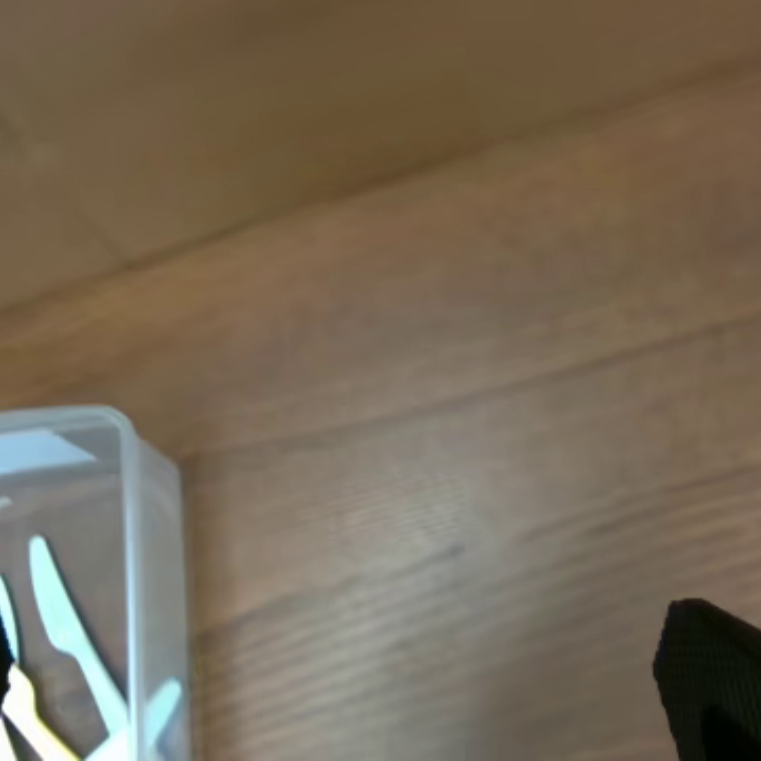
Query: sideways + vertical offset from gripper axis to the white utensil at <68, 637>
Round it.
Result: left: 16 cm, down: 25 cm
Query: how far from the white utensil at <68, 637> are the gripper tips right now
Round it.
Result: 39 cm
